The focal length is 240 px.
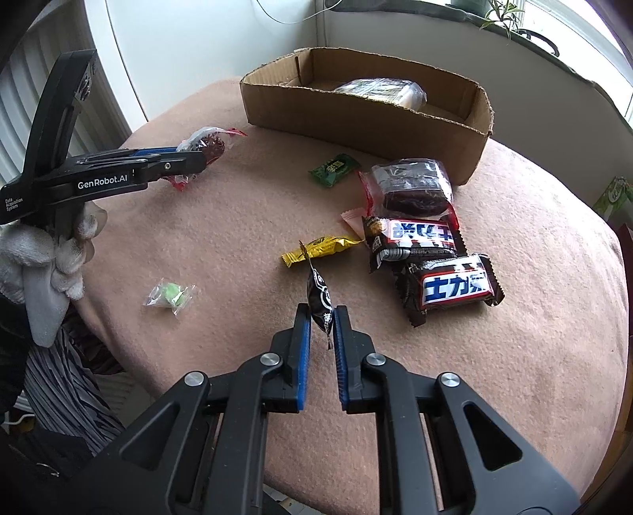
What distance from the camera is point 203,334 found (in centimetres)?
13.6

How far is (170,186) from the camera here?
213mm

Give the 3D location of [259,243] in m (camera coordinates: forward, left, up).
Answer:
(0.171, 0.042, 0.005)

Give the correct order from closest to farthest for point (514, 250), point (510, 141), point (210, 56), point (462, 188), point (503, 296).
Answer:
point (503, 296)
point (514, 250)
point (462, 188)
point (210, 56)
point (510, 141)

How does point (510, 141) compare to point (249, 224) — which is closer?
point (249, 224)

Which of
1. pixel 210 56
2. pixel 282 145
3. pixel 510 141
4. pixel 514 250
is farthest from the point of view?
pixel 510 141

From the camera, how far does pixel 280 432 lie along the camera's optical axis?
10.5 cm

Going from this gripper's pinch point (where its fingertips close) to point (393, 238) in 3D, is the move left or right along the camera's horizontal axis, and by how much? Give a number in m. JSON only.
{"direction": "right", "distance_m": 0.043}

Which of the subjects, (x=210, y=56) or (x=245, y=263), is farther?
(x=210, y=56)

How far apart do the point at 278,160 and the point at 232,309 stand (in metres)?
0.147

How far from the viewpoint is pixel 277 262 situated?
0.162 metres

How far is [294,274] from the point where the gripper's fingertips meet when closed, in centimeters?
3.8

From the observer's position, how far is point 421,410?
2.42 inches

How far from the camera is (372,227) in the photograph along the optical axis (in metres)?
0.150

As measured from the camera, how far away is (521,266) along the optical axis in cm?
15.1

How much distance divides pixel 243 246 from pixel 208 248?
2.9 centimetres

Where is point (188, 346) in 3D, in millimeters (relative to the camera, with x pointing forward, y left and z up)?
(131, 83, -61)

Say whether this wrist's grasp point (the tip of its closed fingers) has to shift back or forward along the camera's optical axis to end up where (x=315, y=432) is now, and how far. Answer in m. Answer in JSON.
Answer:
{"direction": "back", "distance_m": 0.024}

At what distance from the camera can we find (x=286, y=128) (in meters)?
0.243

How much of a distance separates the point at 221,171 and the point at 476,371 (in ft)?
0.879

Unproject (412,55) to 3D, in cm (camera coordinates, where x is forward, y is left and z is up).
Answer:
(49.5, -27.3, 56.5)

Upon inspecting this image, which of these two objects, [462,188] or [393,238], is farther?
[462,188]

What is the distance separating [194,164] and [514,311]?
0.272 m

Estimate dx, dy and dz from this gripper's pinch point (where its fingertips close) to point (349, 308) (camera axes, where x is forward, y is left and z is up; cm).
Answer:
(1.4, -1.8, 0.2)

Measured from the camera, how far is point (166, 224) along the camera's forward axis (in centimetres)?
18.5

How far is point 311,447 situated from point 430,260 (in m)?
0.129

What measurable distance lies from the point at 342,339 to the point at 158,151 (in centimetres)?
21.6
